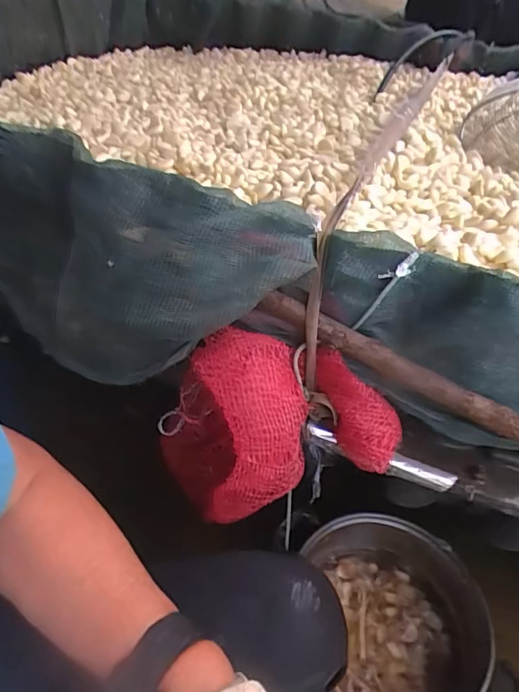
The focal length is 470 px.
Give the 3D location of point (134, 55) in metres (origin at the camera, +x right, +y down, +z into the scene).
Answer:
(-0.363, -0.842, 1.371)

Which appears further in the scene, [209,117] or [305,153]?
[209,117]

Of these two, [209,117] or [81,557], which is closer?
[81,557]

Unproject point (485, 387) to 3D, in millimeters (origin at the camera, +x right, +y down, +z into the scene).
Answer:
(205, 38, 431)

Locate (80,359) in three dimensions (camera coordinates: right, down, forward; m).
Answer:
(-0.194, 0.014, 0.512)

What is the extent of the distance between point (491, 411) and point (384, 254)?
171mm

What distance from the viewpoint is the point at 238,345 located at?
432 millimetres

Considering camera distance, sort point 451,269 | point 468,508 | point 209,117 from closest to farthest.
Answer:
point 451,269, point 468,508, point 209,117

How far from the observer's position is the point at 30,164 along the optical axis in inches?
19.63

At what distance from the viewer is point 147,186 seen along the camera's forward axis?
467mm

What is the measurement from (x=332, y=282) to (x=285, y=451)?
0.536 ft

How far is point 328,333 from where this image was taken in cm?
45.0

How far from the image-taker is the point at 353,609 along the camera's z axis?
76.1 centimetres

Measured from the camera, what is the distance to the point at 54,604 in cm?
29.3

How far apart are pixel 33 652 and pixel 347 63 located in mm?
1441

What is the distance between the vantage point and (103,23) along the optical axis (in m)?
1.245

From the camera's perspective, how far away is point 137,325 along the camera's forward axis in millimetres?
435

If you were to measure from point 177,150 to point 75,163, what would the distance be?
0.956ft

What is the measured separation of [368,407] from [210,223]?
0.725 ft

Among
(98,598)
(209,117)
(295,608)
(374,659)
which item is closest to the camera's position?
(98,598)

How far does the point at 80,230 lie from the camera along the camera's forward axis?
0.490 meters

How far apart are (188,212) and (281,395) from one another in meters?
0.191

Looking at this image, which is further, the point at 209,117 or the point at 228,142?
the point at 209,117
